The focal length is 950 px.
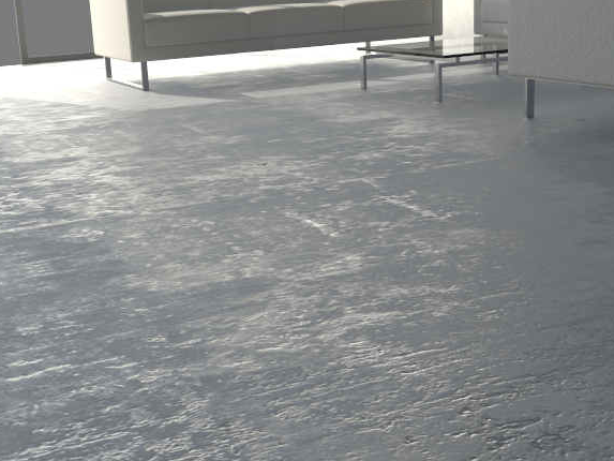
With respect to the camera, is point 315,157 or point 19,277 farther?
point 315,157

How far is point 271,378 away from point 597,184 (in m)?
1.34

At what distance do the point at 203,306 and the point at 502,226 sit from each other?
0.73 metres

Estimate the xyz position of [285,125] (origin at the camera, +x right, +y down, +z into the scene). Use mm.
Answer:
(-81, -388, 3525)

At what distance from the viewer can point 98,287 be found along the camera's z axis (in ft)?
5.71

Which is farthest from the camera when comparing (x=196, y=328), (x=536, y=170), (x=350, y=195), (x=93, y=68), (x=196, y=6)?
(x=93, y=68)

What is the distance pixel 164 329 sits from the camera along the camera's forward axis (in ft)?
4.98

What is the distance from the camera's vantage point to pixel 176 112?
405cm

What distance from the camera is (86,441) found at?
1156 mm

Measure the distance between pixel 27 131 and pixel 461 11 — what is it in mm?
4145

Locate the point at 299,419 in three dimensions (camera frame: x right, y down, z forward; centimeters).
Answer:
(-1, 24, 119)

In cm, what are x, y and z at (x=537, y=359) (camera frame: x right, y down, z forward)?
(32, 18, 135)

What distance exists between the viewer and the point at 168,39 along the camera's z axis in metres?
4.85

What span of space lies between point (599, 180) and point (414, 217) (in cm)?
57

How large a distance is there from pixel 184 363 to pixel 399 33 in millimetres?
4341

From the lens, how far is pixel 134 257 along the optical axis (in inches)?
75.7

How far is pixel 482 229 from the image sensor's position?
2.02 metres

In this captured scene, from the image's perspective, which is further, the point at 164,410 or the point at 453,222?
the point at 453,222

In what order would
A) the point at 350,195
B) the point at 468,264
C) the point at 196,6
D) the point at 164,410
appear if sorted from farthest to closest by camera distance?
the point at 196,6, the point at 350,195, the point at 468,264, the point at 164,410

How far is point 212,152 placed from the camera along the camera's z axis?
3.05 metres

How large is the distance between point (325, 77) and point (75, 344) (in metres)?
3.78

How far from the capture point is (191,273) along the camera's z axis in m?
1.80

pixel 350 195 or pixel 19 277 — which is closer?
pixel 19 277
